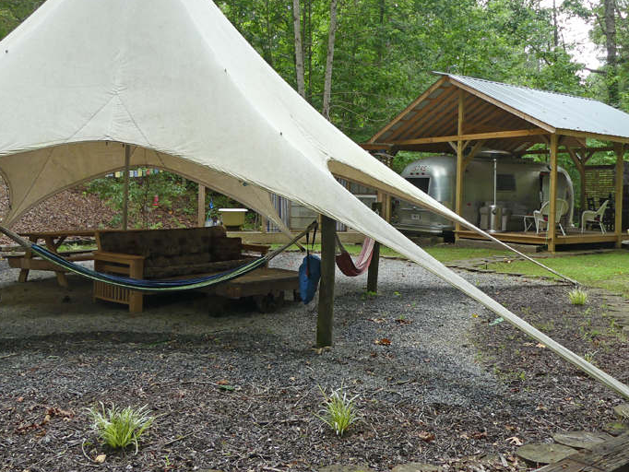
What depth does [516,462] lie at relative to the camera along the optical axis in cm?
275

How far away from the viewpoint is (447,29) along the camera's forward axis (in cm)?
1827

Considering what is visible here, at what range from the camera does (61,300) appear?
6.49 m

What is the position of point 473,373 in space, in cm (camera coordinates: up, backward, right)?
(-92, -405, 107)

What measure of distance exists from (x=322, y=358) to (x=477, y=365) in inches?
43.1

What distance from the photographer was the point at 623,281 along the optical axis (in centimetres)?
847

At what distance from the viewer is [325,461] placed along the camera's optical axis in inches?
106

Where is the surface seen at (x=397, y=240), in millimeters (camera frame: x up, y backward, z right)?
(-25, -3935, 549)

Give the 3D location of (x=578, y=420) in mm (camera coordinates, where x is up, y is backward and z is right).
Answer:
(-990, -3249, 1420)

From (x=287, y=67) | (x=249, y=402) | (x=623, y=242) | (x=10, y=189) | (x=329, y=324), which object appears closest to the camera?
(x=249, y=402)

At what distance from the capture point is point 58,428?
9.60 ft

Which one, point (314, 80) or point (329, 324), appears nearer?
point (329, 324)

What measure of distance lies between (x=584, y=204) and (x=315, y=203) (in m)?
13.2

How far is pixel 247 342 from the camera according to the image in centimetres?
471

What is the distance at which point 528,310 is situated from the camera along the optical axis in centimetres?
622

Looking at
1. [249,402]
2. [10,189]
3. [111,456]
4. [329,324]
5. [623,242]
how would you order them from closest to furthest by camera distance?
[111,456]
[249,402]
[329,324]
[10,189]
[623,242]

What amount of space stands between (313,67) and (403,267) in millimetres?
9859

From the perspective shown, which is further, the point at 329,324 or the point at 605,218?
the point at 605,218

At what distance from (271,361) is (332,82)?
12928mm

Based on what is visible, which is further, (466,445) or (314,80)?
(314,80)

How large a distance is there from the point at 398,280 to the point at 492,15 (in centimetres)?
1469

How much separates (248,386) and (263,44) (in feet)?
49.0

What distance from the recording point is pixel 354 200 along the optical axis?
13.5ft
